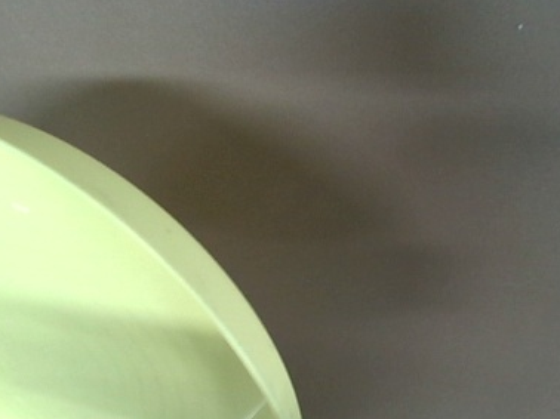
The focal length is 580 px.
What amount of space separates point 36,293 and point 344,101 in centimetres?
12.4

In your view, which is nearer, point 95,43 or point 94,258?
point 94,258

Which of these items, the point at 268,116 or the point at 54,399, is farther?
the point at 268,116

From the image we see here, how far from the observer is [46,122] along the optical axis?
24.2 cm

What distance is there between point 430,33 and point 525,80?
39 mm

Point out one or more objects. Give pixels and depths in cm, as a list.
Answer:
- yellow plate [58,345]: 17.5 cm

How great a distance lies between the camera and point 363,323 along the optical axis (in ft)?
0.838

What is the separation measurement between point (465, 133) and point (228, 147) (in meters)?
0.092

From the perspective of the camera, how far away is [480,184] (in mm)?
221

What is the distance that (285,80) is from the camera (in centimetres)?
21.9

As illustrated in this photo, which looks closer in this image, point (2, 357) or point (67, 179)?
point (67, 179)

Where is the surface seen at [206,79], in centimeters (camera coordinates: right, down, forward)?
(-2.7, -4.8, 22.4)

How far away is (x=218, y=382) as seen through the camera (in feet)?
0.529

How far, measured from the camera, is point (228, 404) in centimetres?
16.4

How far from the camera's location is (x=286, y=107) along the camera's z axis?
8.75 inches

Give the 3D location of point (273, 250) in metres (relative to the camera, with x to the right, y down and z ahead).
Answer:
(-0.002, 0.018, 0.248)

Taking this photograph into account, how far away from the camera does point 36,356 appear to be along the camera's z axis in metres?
0.181

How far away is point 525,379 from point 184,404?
167 millimetres
